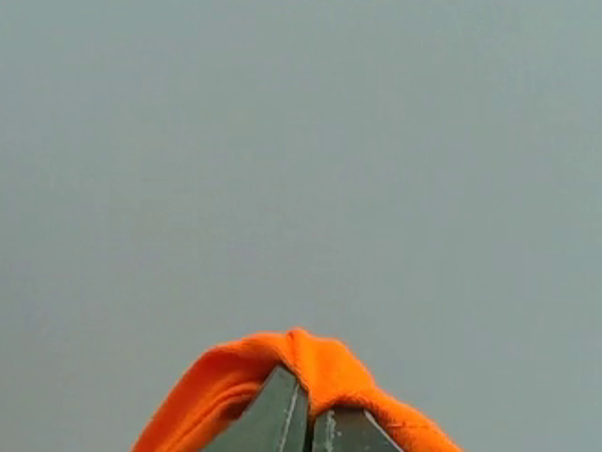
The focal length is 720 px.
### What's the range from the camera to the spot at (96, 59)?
about 52.7 cm

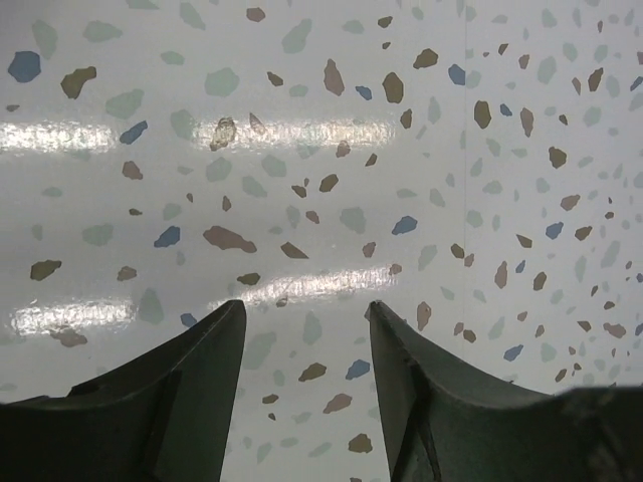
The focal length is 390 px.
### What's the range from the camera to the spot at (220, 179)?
about 22.1 cm

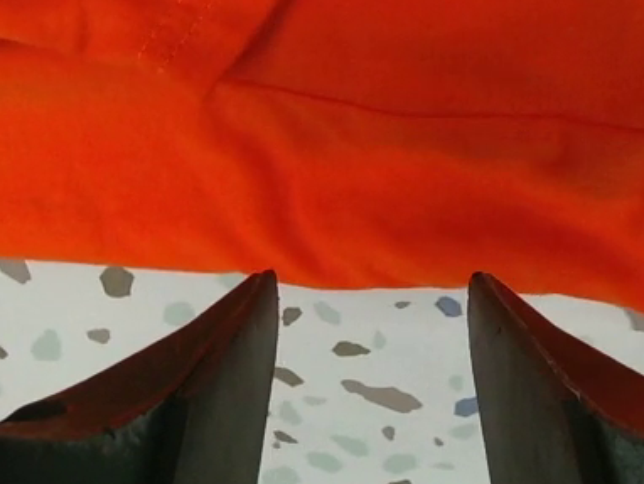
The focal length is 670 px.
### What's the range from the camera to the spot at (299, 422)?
about 27.2 cm

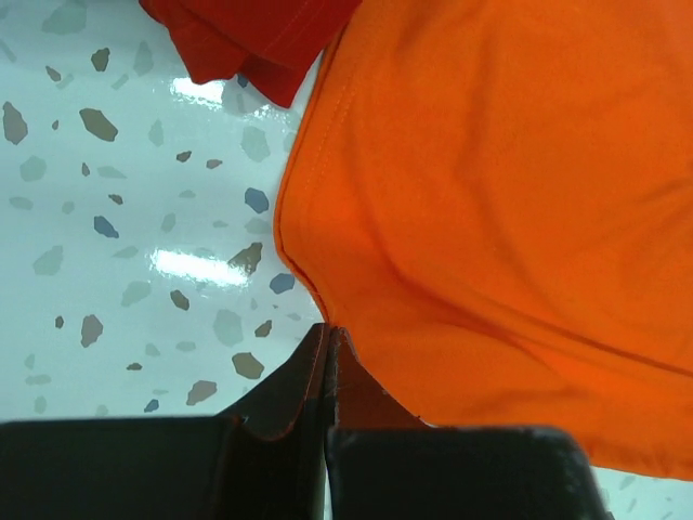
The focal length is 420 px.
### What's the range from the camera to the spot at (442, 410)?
about 27.6 cm

